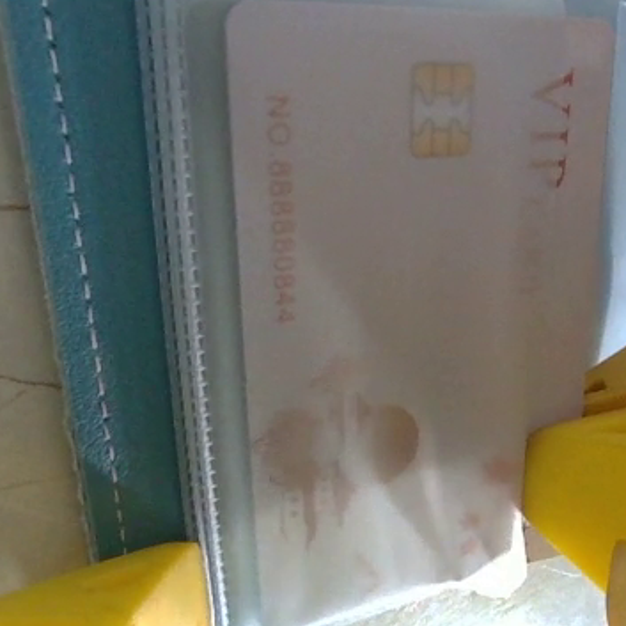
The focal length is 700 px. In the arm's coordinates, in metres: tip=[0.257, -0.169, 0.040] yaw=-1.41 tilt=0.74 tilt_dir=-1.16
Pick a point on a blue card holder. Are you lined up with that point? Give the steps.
Blue card holder: pixel (77, 243)
Where the gripper would land if it went straight down: (346, 537)
Offset right in the picture ~ -0.030 m
Offset up in the picture ~ 0.046 m
Picture right, in the arm's axes = (cos(yaw), sin(yaw)) = (cos(-1.41), sin(-1.41)) = (0.160, -0.987)
Picture up, in the arm's axes = (-sin(yaw), cos(yaw)) = (0.987, 0.160)
Move = offset right * picture right + offset up * picture up = -0.030 * (0.160, -0.987) + 0.046 * (0.987, 0.160) = (0.041, 0.037) m
Target = tip + move = (0.257, -0.169) + (0.041, 0.037) = (0.298, -0.132) m
Distance to move = sqrt(0.041**2 + 0.037**2) = 0.055 m
Lined up (within 0.02 m)? 0.055 >= 0.02, so no
